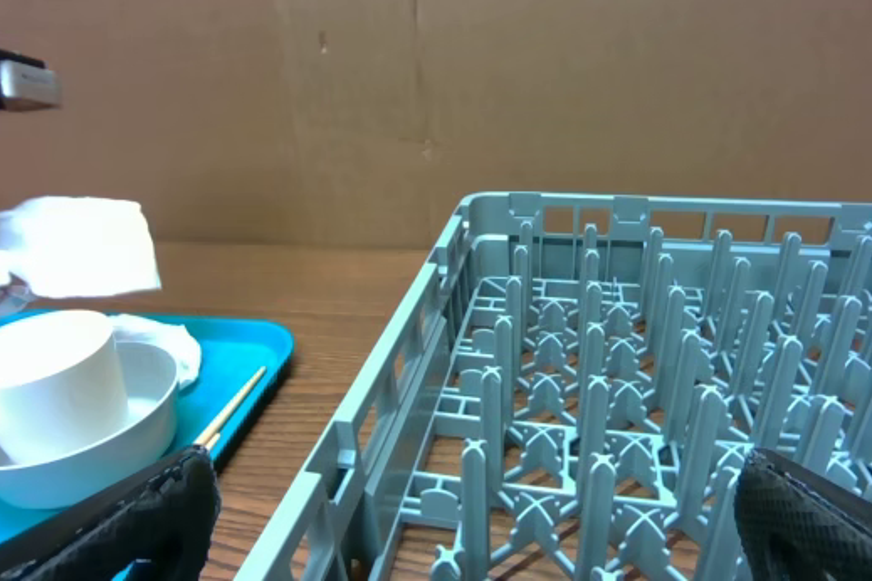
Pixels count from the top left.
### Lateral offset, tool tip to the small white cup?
Looks like 23.2 cm left.

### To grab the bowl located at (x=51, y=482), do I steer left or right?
Confirmed: left.

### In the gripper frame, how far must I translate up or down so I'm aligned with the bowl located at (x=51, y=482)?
Target offset 14.8 cm down.

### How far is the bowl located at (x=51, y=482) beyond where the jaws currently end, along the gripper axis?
I'd say 14.2 cm.

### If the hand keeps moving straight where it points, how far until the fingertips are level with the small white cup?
Still 16.2 cm.

